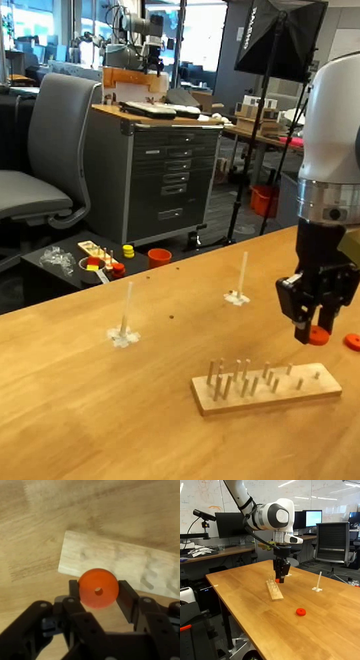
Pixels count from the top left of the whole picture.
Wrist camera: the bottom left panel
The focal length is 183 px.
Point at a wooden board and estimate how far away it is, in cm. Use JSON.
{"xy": [128, 566], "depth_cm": 23.0}
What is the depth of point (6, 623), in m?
0.269
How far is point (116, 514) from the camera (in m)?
0.228
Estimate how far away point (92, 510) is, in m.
0.229
